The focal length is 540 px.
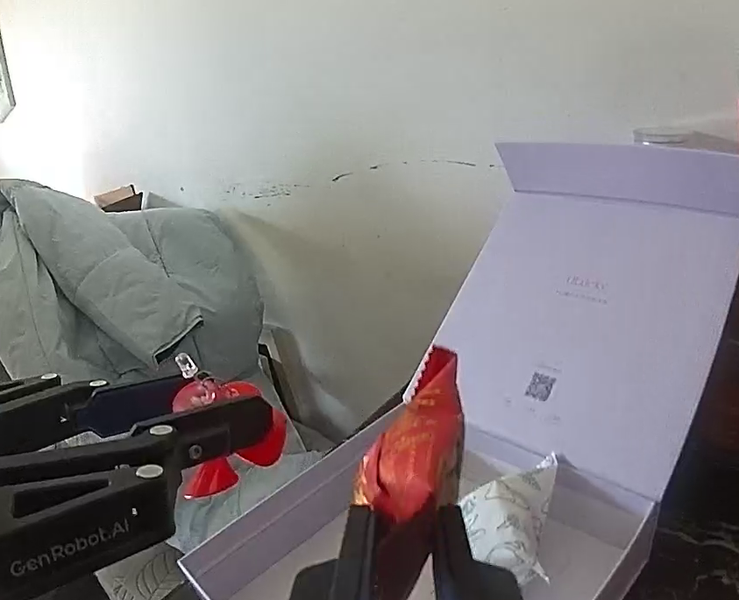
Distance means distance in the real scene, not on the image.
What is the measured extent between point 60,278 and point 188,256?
0.234 metres

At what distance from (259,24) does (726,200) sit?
0.672 metres

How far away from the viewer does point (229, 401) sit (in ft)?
0.583

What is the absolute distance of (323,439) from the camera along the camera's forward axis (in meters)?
0.988

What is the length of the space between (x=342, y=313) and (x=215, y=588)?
58.0 centimetres

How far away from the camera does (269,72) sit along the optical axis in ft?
2.494

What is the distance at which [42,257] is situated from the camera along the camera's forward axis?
0.756m

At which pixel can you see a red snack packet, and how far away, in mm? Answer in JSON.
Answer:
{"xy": [410, 449], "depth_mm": 116}

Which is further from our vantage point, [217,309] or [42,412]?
[217,309]

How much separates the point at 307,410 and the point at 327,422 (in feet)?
0.182

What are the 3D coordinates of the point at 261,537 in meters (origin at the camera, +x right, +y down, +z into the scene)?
(-0.080, 0.169, 0.357)

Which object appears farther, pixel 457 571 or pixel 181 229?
pixel 181 229

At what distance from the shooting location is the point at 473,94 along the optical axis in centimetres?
57.5

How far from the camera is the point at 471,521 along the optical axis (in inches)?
12.16

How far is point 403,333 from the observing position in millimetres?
806

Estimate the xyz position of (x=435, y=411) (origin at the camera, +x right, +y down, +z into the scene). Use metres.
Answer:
(0.015, 0.026, 0.124)

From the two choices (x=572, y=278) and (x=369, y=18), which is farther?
(x=369, y=18)

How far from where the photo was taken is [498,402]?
382 mm
